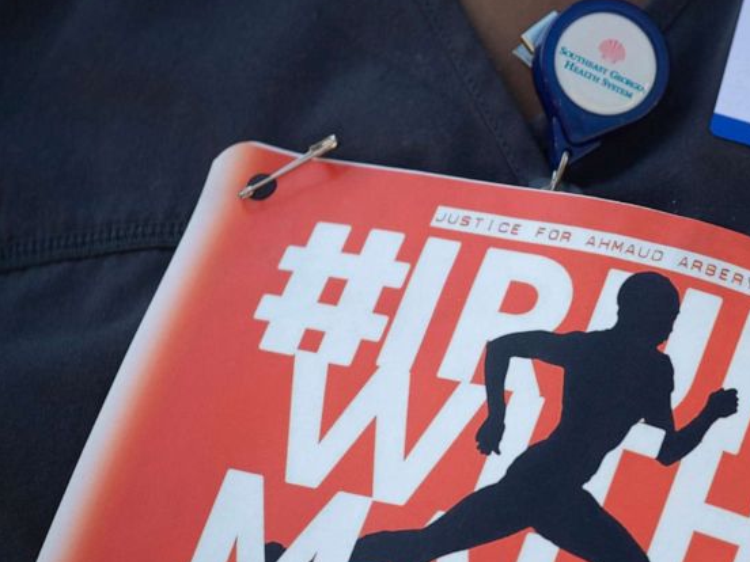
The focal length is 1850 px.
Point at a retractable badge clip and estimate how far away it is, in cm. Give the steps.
Pixel: (593, 73)
Opposite edges: (548, 188), (625, 0)
Span in pixels = sqrt((625 - 548)**2 + (188 - 0)**2) = 203 px
Physical span ~ 4.7 cm
Depth = focal length * physical span / span in pixels = 1850 * 4.7 / 203 = 42.8 cm
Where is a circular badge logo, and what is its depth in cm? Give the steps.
Pixel: (605, 64)
Opposite edges: (568, 25), (641, 102)
Span in pixels = sqrt((641 - 568)**2 + (102 - 25)**2) = 106 px
Physical span ~ 2.5 cm
Depth = focal length * physical span / span in pixels = 1850 * 2.5 / 106 = 43.6 cm
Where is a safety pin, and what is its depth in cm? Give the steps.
Pixel: (290, 167)
Opposite edges: (239, 197), (337, 139)
Span in pixels = sqrt((337 - 239)**2 + (197 - 139)**2) = 114 px
Physical span ~ 2.7 cm
Depth = focal length * physical span / span in pixels = 1850 * 2.7 / 114 = 43.8 cm
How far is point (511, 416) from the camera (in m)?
0.40
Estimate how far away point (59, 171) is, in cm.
45.1
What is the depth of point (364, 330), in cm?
41.3
